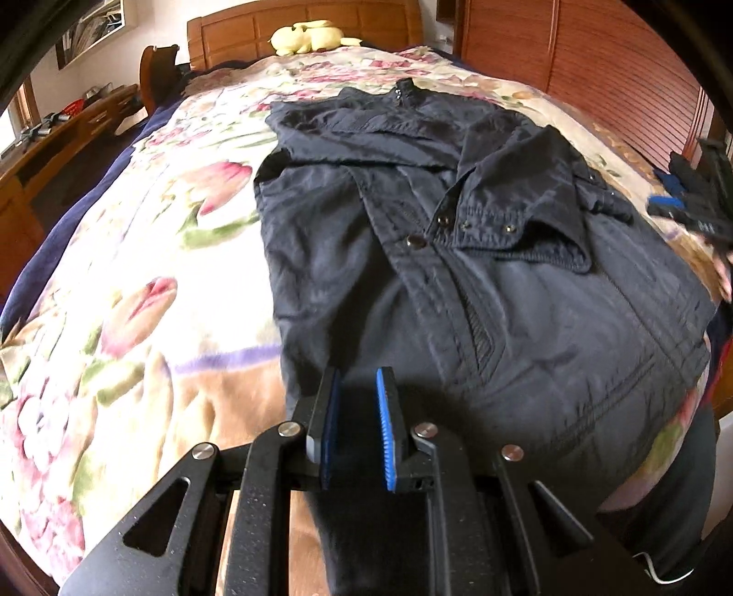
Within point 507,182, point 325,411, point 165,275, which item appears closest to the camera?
point 325,411

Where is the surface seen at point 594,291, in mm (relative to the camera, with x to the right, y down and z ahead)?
(159, -13, 143)

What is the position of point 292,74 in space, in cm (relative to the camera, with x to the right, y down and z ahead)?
(-25.7, -91.3, 79.8)

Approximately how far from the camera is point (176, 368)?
15.1 cm

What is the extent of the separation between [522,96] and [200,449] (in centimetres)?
99.0

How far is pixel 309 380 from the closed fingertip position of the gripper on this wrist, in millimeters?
25

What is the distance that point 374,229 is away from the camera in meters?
0.202

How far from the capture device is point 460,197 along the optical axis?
221 mm

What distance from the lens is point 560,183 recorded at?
0.235 m

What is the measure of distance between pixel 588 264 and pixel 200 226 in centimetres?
33.7

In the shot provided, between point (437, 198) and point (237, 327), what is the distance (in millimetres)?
188

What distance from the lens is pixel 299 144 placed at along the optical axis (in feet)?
0.894

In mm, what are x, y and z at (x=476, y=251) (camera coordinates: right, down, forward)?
(83, -42, 188)

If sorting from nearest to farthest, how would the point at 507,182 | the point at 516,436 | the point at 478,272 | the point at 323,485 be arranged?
1. the point at 323,485
2. the point at 516,436
3. the point at 478,272
4. the point at 507,182

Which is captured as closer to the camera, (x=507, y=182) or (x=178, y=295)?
(x=178, y=295)

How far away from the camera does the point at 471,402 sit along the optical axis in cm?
12.6

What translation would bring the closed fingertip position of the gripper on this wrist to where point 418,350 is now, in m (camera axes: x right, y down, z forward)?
(0.031, -0.014, 0.016)

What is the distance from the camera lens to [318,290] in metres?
0.170

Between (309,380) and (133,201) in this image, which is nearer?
(309,380)

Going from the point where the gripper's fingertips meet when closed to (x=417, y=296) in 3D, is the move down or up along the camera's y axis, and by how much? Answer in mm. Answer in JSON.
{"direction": "up", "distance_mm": 43}

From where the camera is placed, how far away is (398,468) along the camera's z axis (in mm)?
68

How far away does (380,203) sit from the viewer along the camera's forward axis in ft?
0.724

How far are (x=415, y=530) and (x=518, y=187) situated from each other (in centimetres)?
29.3

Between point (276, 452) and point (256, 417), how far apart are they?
0.253ft

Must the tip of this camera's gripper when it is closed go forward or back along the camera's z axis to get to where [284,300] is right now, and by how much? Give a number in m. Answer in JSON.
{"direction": "forward", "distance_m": 0.036}

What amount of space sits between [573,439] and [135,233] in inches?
16.66

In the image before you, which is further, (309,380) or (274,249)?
(274,249)
